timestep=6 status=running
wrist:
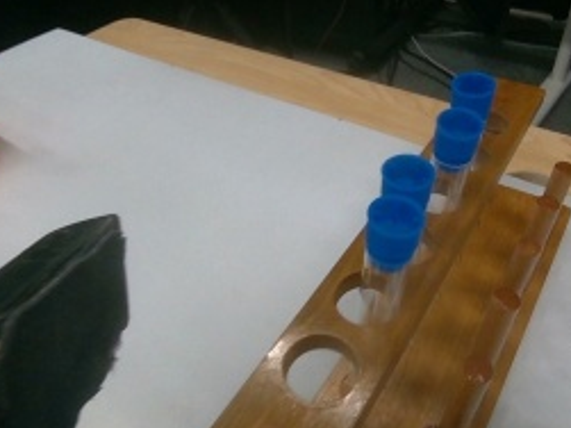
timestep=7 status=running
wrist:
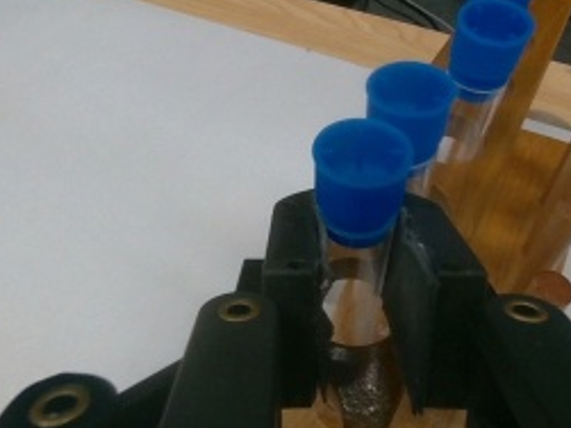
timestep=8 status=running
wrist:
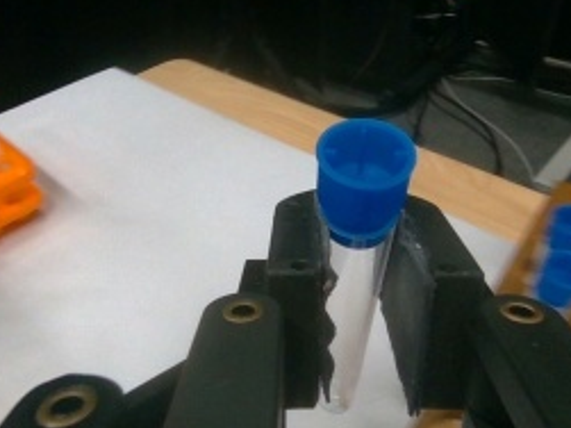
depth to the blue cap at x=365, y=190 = 6.7 cm.
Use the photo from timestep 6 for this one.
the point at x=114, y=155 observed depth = 39.1 cm.
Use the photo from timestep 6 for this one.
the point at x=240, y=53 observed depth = 55.0 cm.
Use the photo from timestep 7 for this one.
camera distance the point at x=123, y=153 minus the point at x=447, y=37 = -9.3 cm.
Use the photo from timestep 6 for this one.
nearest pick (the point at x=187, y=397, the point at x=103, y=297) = The point at x=103, y=297.
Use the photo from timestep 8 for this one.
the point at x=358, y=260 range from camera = 8.1 cm.
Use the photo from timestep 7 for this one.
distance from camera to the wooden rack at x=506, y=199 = 21.3 cm.
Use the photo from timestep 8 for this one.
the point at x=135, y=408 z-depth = 6.2 cm.
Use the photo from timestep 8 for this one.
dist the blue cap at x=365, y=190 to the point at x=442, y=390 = 3.6 cm.
